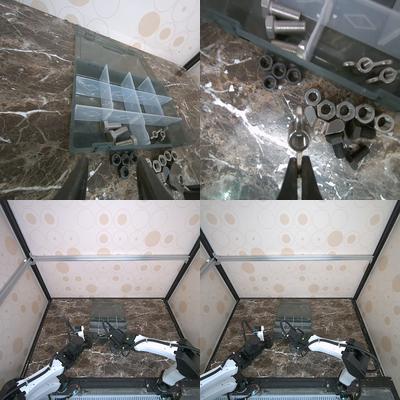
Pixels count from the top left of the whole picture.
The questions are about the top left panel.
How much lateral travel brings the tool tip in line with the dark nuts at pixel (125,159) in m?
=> right 0.030
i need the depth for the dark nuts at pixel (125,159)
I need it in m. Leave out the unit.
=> 0.241
